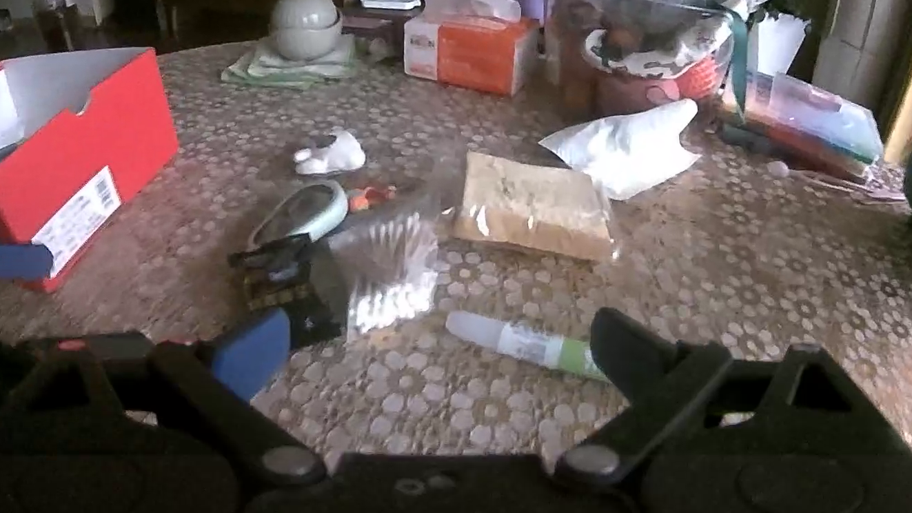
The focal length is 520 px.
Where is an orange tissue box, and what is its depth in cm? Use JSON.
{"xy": [469, 52], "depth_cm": 53.2}
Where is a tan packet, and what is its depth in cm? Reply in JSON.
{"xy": [530, 204], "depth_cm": 34.3}
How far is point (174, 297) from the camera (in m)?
0.31
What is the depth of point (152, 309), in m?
0.30
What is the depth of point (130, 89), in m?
0.37
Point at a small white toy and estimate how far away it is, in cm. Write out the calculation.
Location: (331, 152)
Endpoints: (299, 174), (360, 143)
Size in the image = sqrt((360 - 299)^2 + (174 - 143)^2) = 68 px
Physical size: about 5.6 cm
Depth = focal length * physical size / size in the image = 520 * 5.6 / 68 = 42.8 cm
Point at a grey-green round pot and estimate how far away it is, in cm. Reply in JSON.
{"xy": [307, 25], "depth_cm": 57.4}
